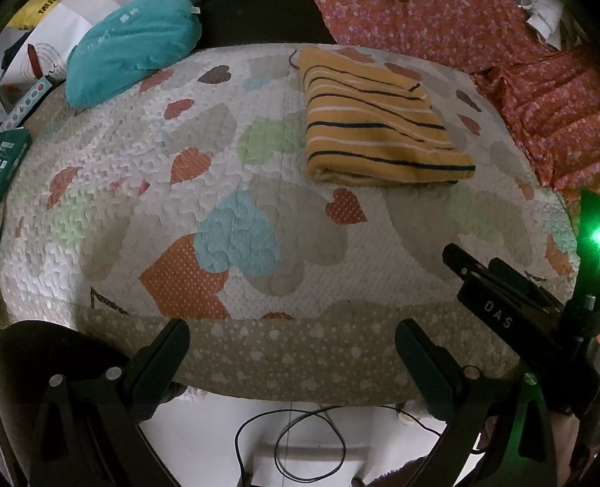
The surface at 306,409 from the surface at 432,208, distance? Reply in plain English. Answer: As the crow flies, the surface at 306,409 to the surface at 432,208 is 46.1 centimeters.
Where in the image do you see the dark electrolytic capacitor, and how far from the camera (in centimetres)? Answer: This photo doesn't show any dark electrolytic capacitor.
Depth of the heart-patterned quilt near 236,205 from the viewer? Reply in plain English. Answer: Relative to the camera, the heart-patterned quilt near 236,205 sits at a depth of 24.2 centimeters.
